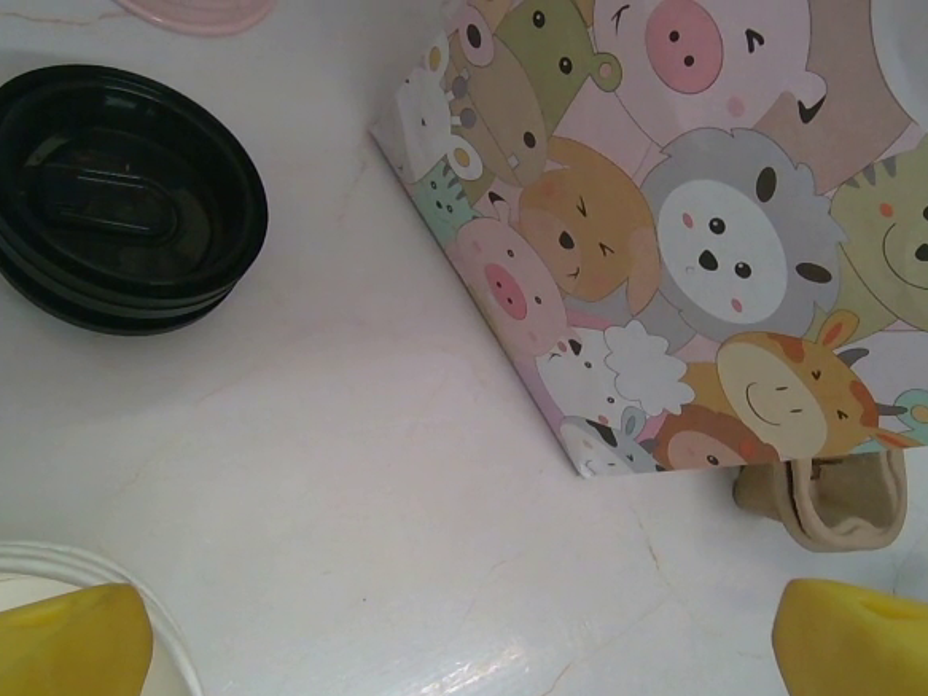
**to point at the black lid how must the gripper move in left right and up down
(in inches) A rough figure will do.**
left: 5 in and up: 1 in

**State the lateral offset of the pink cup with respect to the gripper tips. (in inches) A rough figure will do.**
left: 4 in

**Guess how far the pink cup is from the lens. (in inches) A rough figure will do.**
about 11 in

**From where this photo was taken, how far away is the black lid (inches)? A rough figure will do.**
about 9 in

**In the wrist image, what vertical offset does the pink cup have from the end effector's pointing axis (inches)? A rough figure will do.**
up: 4 in

